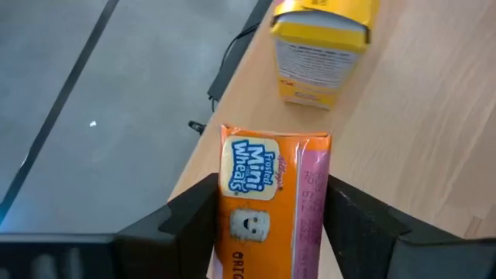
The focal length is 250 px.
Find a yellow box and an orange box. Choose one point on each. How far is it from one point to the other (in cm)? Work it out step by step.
Yellow box: pixel (321, 29), depth ≈ 9.5 cm
Orange box: pixel (274, 163), depth ≈ 8.5 cm
Gap in the image plane ≈ 5.3 cm
Depth gap = 9.5 - 8.5 = 1.0 cm
Distance = √(gap in the image plane² + depth gap²) = √(5.3² + 1.0²) = 5.4 cm
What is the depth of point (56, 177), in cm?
148.2
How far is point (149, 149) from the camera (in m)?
1.36
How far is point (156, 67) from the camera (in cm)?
140.8
